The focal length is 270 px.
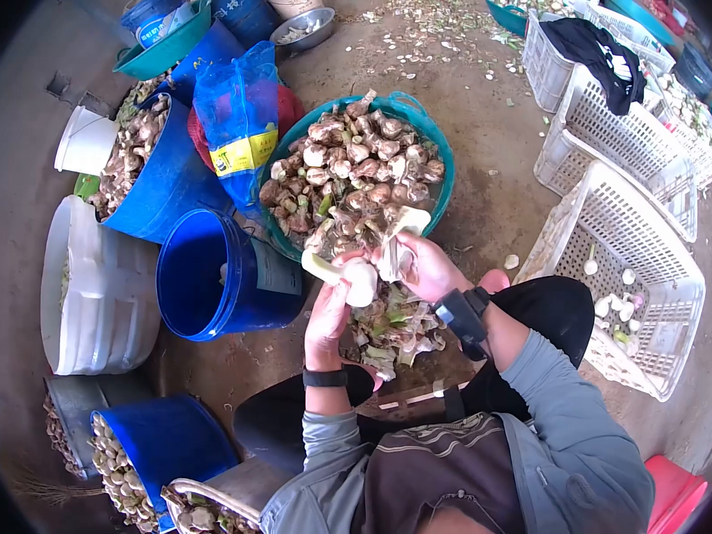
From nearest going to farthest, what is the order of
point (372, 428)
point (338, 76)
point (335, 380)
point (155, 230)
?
point (335, 380) → point (372, 428) → point (155, 230) → point (338, 76)

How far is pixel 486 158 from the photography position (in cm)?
77.8

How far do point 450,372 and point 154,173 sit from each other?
1.049 meters

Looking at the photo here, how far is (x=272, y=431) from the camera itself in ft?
1.286

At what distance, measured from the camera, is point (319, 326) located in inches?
14.59

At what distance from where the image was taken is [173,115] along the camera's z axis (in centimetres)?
61.6

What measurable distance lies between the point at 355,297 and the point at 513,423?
245 millimetres

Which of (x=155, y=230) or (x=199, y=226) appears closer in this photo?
(x=199, y=226)

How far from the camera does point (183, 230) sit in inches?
24.70

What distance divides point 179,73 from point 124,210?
0.605 metres

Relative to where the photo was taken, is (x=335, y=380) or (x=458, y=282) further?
(x=335, y=380)

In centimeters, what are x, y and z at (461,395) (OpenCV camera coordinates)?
(18.8, 22.9, 42.2)

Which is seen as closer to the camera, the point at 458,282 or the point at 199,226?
the point at 458,282

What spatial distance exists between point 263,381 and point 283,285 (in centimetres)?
40.6

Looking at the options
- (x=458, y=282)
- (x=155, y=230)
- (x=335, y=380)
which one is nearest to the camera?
(x=458, y=282)

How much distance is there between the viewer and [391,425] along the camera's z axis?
0.535 m

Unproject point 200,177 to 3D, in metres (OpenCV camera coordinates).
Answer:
(-0.523, -0.303, 0.779)

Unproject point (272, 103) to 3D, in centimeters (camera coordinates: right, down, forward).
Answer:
(-26.5, -51.6, 72.0)

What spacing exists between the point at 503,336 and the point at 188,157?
93.2 centimetres

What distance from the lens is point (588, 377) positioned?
557 mm

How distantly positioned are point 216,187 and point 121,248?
0.474m

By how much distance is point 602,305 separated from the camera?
0.563 metres

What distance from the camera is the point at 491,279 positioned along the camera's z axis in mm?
665
